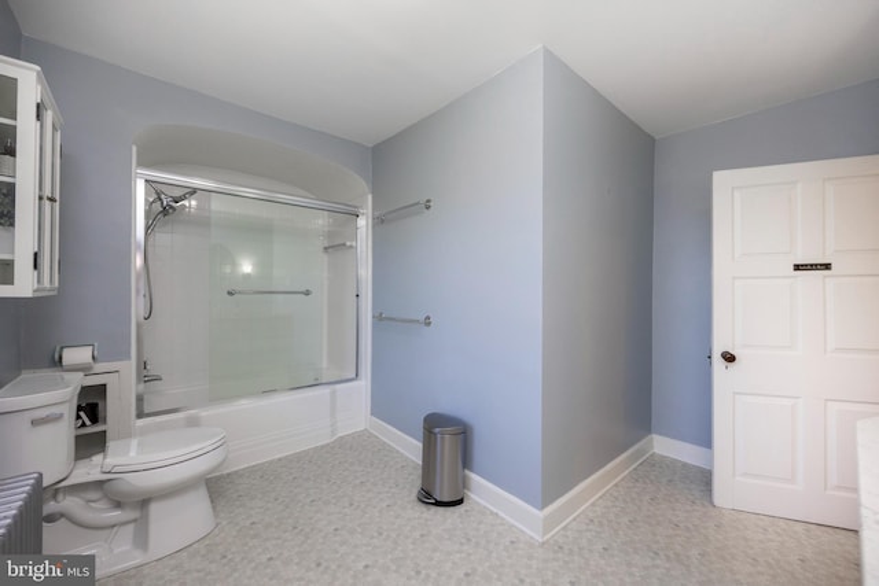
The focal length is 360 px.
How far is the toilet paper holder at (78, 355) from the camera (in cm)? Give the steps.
Endpoints: (56, 358), (96, 356)
Actual span ≈ 19.4 cm
Span in the image = sqrt((96 - 56)^2 + (358 - 356)^2) = 40 px
Distance = focal length * actual span / span in the image = 360 * 19.4 / 40 = 174.6 cm
